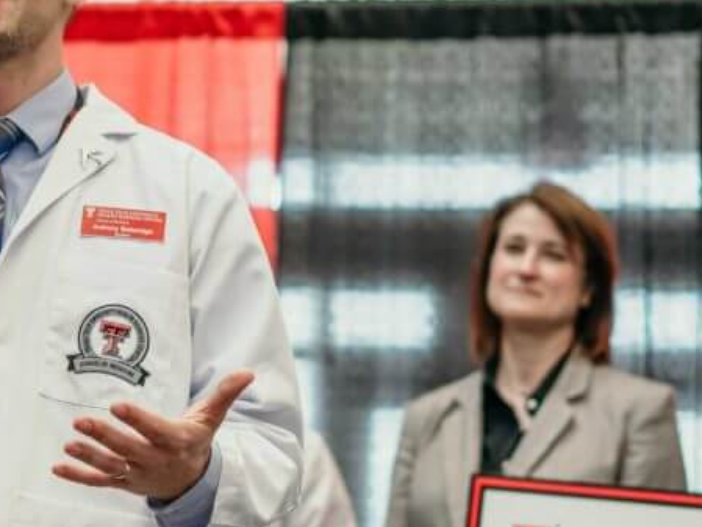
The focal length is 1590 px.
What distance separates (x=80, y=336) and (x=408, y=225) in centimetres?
318

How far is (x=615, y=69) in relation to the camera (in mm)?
4599

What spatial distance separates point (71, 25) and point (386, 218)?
1.13 meters

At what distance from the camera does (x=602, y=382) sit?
2.99 m

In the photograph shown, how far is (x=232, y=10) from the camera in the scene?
15.5 ft

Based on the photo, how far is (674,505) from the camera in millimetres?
2485

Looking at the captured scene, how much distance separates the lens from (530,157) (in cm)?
460

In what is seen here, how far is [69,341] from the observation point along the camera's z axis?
4.76ft

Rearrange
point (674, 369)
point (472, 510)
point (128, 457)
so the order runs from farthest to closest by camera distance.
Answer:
1. point (674, 369)
2. point (472, 510)
3. point (128, 457)

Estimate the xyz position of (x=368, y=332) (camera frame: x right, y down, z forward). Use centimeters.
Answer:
(5, 20, 455)

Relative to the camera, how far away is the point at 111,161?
5.10 ft

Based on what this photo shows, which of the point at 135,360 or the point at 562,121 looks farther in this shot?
the point at 562,121

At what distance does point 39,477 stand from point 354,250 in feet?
10.6

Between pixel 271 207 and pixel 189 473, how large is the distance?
10.9 feet

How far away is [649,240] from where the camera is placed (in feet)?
14.8

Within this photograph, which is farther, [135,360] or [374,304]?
[374,304]

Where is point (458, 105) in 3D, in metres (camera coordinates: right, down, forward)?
(0.31, -0.46, 4.64)

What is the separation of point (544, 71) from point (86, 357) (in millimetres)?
3339

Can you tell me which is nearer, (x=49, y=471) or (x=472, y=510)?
(x=49, y=471)

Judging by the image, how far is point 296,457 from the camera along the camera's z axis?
59.0 inches

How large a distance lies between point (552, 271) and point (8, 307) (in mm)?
1810

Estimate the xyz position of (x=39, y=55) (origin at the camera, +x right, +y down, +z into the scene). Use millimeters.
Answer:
(-317, -211, 1620)

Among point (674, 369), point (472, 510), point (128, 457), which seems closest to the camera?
point (128, 457)
